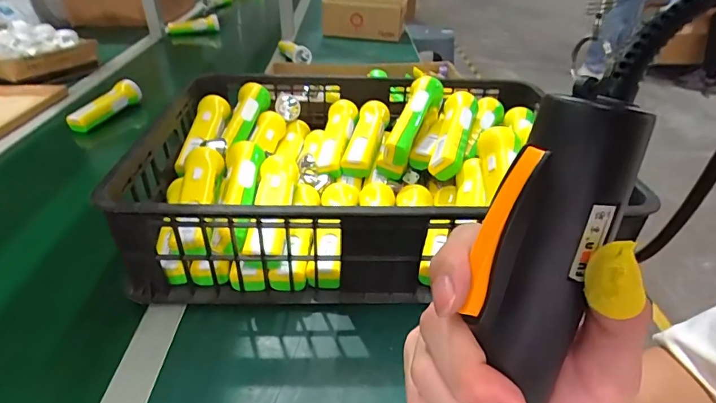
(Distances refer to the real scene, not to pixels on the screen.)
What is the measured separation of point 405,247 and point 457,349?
29.1 cm

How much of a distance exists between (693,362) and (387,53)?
1.259 meters

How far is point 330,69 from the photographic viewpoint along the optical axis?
3.336 ft

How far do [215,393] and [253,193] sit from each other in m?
0.239

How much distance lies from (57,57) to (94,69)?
0.330 ft

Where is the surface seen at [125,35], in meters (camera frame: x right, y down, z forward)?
(-0.921, -0.659, 1.728)

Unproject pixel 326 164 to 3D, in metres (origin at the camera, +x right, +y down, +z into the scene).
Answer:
(-0.048, -0.056, 0.660)

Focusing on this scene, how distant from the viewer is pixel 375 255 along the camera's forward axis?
46.6 centimetres

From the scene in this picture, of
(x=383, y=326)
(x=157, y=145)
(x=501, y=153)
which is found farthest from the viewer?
(x=157, y=145)

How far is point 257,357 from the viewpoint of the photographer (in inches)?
17.38

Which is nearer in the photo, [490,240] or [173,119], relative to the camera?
[490,240]

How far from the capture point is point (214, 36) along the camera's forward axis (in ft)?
5.397

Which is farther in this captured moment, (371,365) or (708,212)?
(708,212)

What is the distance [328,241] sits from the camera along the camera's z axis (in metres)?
0.522

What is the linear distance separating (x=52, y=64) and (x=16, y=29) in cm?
20.1

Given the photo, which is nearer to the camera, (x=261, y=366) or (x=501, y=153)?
(x=261, y=366)

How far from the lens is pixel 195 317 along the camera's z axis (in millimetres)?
473

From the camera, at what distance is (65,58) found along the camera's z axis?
1158 millimetres

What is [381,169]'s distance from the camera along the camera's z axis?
0.651 m

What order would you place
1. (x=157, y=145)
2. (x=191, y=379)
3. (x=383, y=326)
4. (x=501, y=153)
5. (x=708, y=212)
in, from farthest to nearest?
(x=708, y=212) → (x=157, y=145) → (x=501, y=153) → (x=383, y=326) → (x=191, y=379)

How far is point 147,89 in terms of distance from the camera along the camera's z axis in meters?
1.511

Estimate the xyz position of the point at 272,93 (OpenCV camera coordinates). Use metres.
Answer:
(-0.152, -0.193, 0.776)

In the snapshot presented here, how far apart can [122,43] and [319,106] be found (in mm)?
1369
